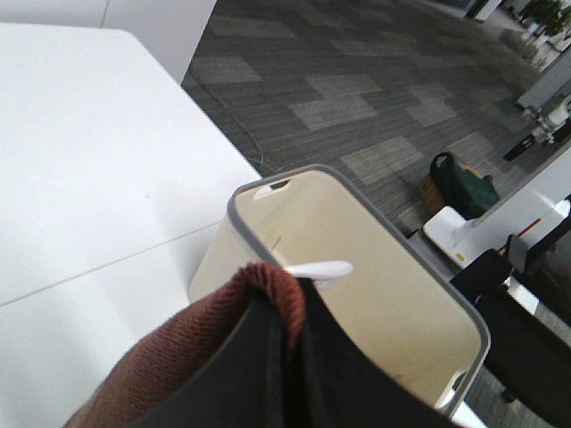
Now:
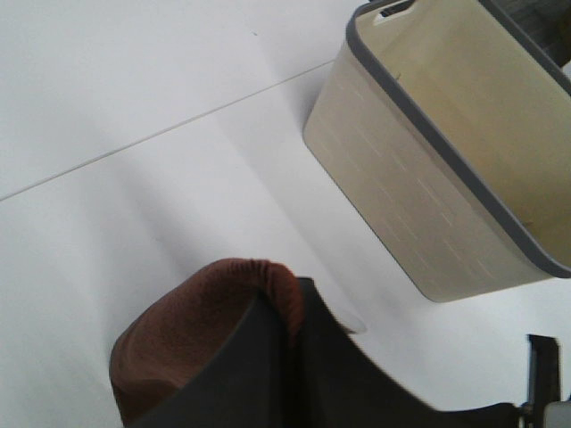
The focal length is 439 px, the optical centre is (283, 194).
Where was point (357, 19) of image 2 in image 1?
[237, 197]
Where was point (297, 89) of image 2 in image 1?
[185, 248]
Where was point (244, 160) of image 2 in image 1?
[125, 322]
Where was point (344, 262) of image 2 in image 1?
out of view
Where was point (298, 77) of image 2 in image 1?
[187, 236]
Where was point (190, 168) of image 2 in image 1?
[62, 334]
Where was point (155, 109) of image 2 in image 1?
[31, 270]
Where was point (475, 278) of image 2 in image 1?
out of view
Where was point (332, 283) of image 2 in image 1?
out of view
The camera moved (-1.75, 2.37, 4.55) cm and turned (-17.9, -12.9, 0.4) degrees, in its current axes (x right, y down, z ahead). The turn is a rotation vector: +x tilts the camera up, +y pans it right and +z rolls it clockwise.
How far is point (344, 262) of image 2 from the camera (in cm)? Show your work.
Same point in image 1: out of view, so can't triangulate
Depth ~ 59.1 cm
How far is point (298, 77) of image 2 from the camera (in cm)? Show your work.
Same point in image 1: (187, 236)
Lens distortion: small
Corrected for the turn = (187, 236) rotated by (17.9, 12.9, -0.4) degrees = (287, 98)
Parallax in y = 98 - 77 = 21 px
Pixels from centre = 98 - 194 = -96 px
Depth = (focal length * move down - pixels from centre * move ahead) / parallax = (439 * 2.37 - (-96) * 4.55) / 21 = (1040.43 - (-436.8)) / 21 = 1477.23 / 21 = 70.3 cm
